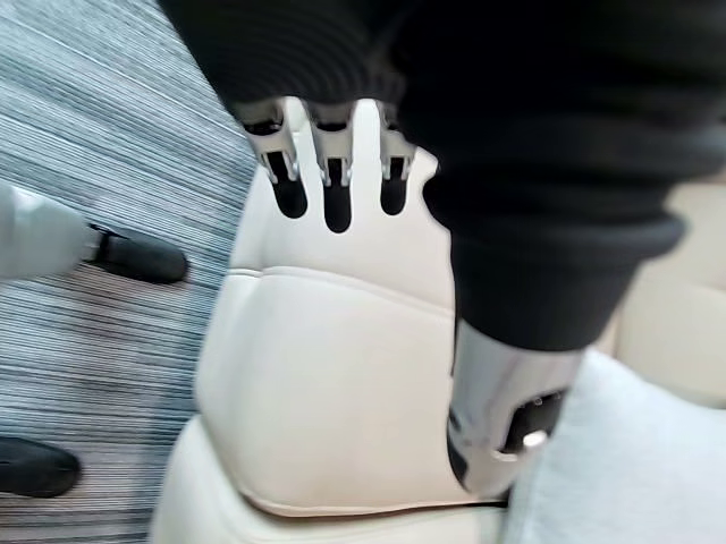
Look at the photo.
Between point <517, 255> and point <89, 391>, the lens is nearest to point <517, 255>.
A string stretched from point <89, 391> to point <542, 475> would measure 60.8 cm.
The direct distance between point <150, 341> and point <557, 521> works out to 58.1 cm.
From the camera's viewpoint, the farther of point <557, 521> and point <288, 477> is point <557, 521>.
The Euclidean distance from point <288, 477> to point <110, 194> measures 48.6 cm.
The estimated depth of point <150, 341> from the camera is 53.3 cm.
